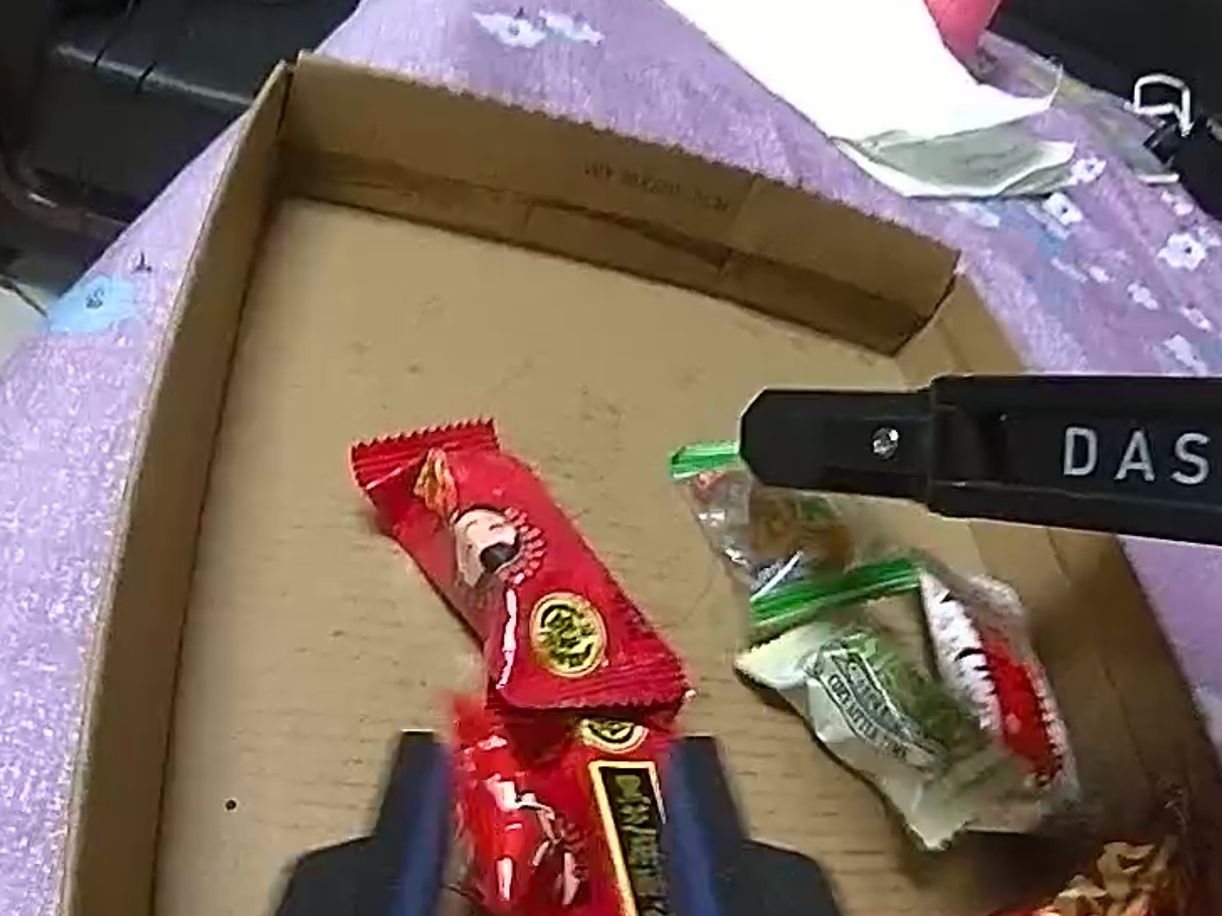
In image coordinates, must the small red candy wrapper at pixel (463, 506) move up or down to reach the shallow cardboard box at pixel (407, 256)? -> up
At a 1 centimetre opening, is the small red candy wrapper too wide for the gripper fingers? (yes/no) -> Yes
